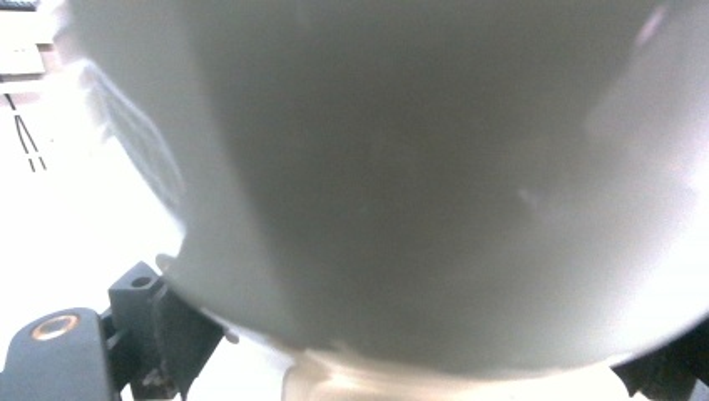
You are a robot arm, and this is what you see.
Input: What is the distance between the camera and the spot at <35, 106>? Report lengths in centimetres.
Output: Roughly 122.6 cm from the viewpoint.
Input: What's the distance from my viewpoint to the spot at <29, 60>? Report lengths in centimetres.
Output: Depth: 117.5 cm.
